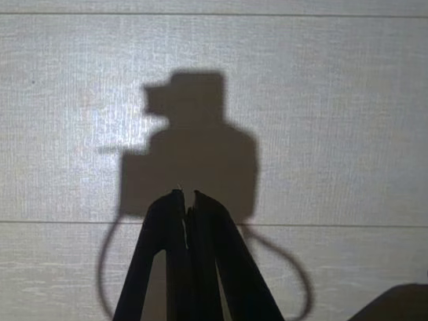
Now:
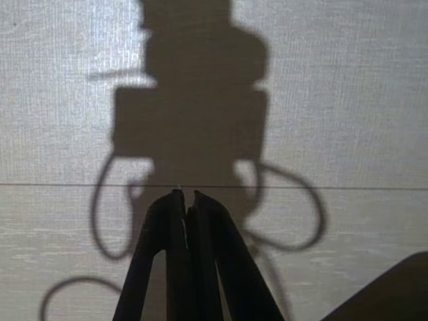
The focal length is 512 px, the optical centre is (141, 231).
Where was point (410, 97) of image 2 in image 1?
[378, 144]
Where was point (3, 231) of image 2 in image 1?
[15, 265]
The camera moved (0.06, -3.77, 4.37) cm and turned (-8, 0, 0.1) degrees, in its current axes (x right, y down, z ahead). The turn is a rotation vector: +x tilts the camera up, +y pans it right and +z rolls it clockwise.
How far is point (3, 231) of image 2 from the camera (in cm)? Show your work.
In image 1: (15, 265)
Lens distortion: small
Without the rotation = (15, 265) rotated by (8, 0, -0.1) degrees = (15, 194)
Parallax in y = 194 − 231 = -37 px
Pixels from centre = 194 − 231 = -37 px
Depth = (focal length × move down − pixels from centre × move ahead) ÷ parallax = (512 × (-3.77) − (-37) × 4.37) ÷ (-37) = (-1930.24 − (-161.69)) ÷ (-37) = -1768.55 ÷ (-37) = 47.8 cm
